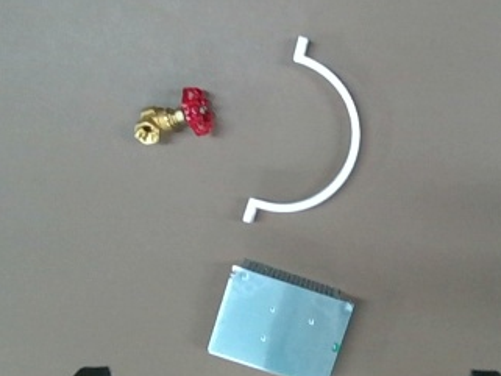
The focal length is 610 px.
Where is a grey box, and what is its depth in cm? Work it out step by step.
Position in the image: (280, 326)
Endpoints: (220, 304), (342, 344)
Size in pixels = sqrt((342 - 220)**2 + (344 - 304)**2) = 128 px
True size ~ 13.2 cm
Depth = focal length * true size / size in pixels = 610 * 13.2 / 128 = 62.9 cm
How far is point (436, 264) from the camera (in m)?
0.649
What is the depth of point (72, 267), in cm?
66.0
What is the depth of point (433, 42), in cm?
62.4
